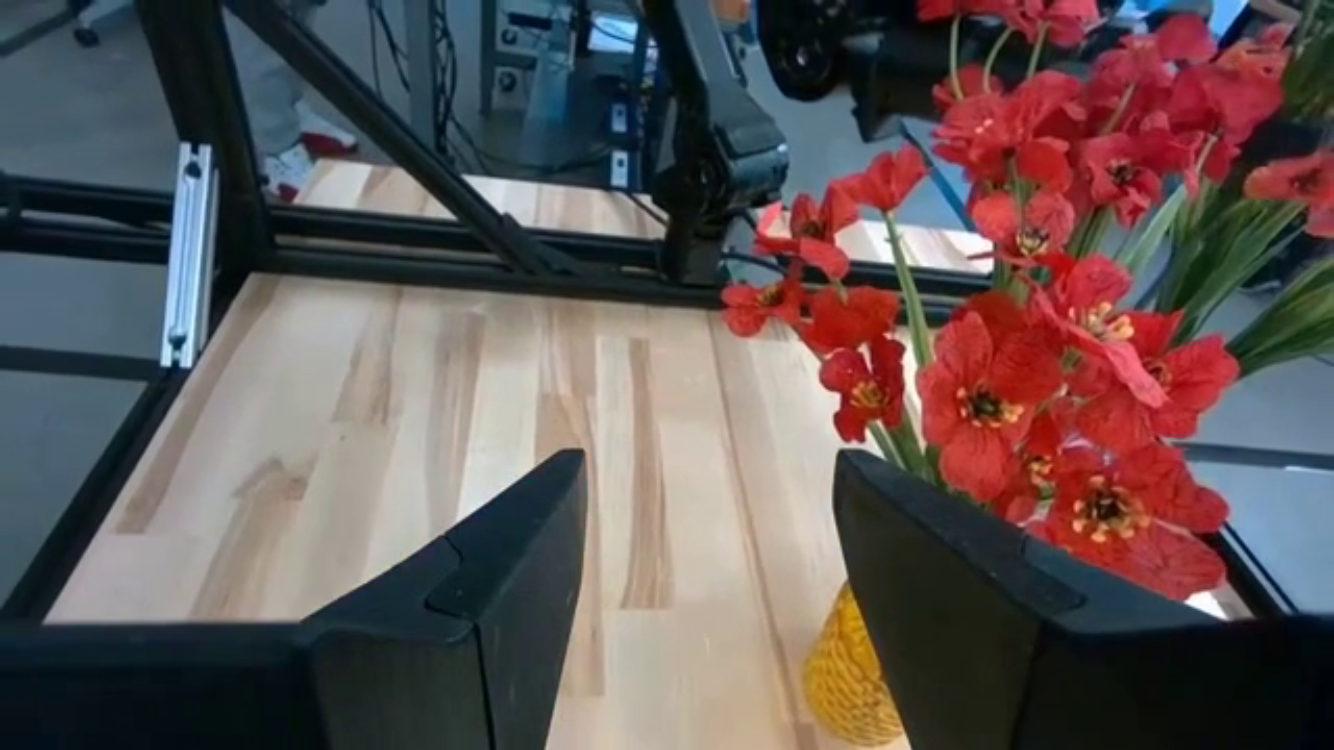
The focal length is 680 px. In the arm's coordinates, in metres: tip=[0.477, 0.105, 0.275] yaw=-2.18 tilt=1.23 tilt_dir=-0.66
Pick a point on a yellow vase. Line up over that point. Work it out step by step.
Yellow vase: at (855, 709)
Spot straight below the gripper: below the image
Error right in the image ≈ 0.122 m
Error up in the image ≈ 0.074 m
Image right, in the arm's axes = (cos(yaw), sin(yaw)) = (cos(-2.18), sin(-2.18)) = (-0.572, -0.820)
Image up, in the arm's axes = (-sin(yaw), cos(yaw)) = (0.820, -0.572)
Move = error right * image right + error up * image up = 0.122 * (-0.572, -0.820) + 0.074 * (0.820, -0.572) = (-0.009, -0.142) m
New position = tip + move = (0.477, 0.105) + (-0.009, -0.142) = (0.468, -0.037) m
Distance to move = sqrt((-0.009)^2 + (-0.142)^2) = 0.142 m
Lined up before the move (within 0.02 m)? 0.142 >= 0.02, so no
